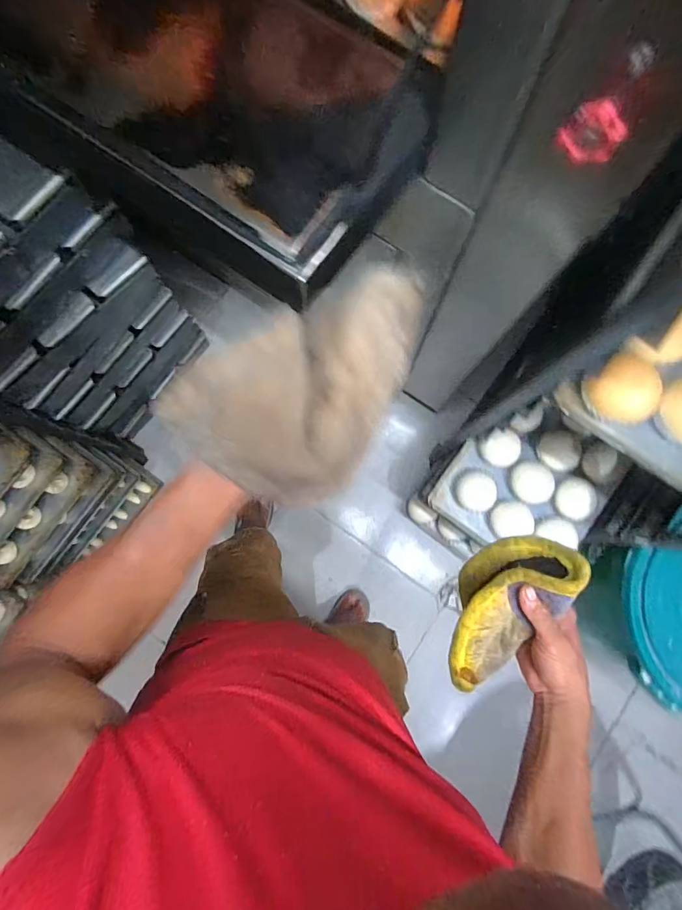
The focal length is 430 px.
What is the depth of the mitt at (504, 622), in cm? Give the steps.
Opposite edges: (451, 681), (589, 562)
True size ≈ 20.0 cm
Apparent size = √((589 - 451)² + (681 - 562)²) = 182 px
Distance from the camera = focal length · true size / apparent size = 430 · 20.0 / 182 = 47.3 cm
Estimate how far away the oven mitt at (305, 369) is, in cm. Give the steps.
Opposite edges: (160, 420), (423, 285)
True size ≈ 24.5 cm
Apparent size = √((423 - 160)² + (420 - 285)²) = 296 px
Distance from the camera = focal length · true size / apparent size = 430 · 24.5 / 296 = 35.6 cm
